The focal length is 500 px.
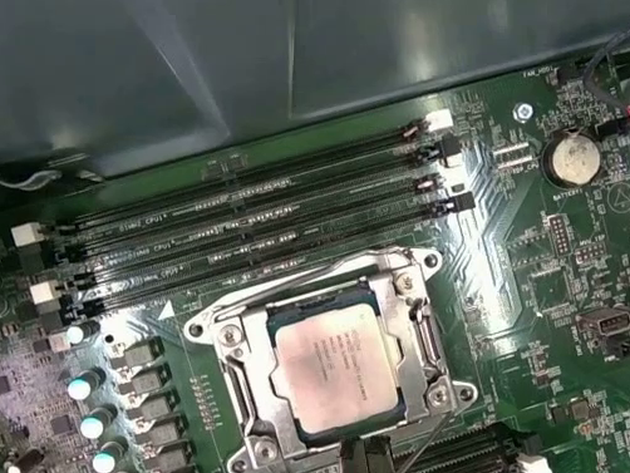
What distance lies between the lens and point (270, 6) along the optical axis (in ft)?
0.315

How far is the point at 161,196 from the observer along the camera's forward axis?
190mm

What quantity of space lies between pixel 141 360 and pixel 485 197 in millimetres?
147

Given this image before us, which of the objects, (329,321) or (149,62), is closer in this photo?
(149,62)

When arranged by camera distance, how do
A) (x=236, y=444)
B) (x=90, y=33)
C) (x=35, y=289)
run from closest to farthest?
(x=90, y=33)
(x=35, y=289)
(x=236, y=444)

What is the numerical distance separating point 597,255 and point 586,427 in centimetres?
7.3

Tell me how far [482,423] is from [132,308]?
14.7 centimetres

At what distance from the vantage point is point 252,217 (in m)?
0.192

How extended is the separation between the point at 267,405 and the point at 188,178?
9.2 cm

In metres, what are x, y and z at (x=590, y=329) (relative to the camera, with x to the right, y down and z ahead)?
(0.113, 0.038, 0.196)

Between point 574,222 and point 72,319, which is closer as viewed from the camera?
point 72,319

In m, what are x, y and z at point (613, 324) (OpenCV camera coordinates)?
(0.117, 0.034, 0.188)

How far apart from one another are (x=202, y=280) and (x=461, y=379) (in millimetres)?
110

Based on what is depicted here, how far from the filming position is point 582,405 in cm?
19.8

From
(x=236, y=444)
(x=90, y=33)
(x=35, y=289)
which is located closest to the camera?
(x=90, y=33)

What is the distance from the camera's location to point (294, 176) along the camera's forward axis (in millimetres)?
192

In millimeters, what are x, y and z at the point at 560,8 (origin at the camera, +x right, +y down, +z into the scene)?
(71, -66, 143)

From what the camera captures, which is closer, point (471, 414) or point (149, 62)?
point (149, 62)

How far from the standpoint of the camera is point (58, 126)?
0.134m

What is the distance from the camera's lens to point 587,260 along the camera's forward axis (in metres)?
0.201

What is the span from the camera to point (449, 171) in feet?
0.599

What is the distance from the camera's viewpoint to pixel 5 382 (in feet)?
0.613

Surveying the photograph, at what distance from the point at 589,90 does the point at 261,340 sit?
16.4 cm
